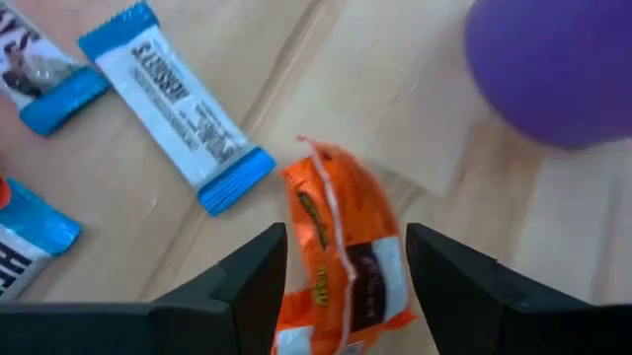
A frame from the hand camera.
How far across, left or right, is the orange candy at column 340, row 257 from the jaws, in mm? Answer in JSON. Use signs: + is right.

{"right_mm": -3}

